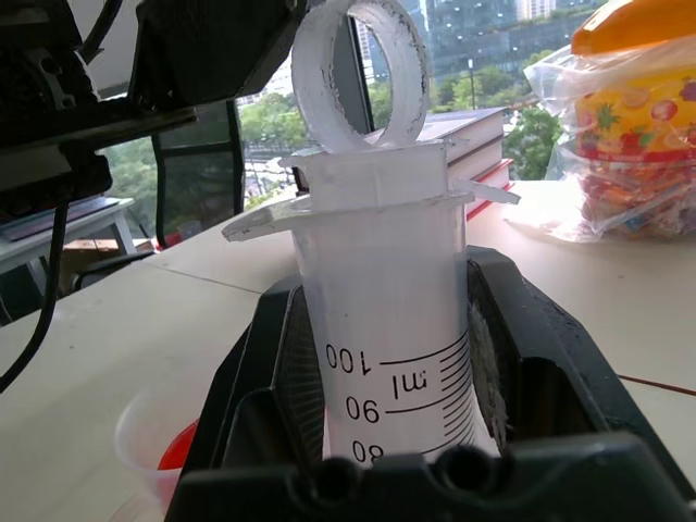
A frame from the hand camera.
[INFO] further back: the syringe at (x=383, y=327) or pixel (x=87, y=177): pixel (x=87, y=177)
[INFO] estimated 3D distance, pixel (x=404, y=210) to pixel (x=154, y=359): 15 inches
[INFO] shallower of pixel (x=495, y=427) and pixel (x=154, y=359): pixel (x=495, y=427)
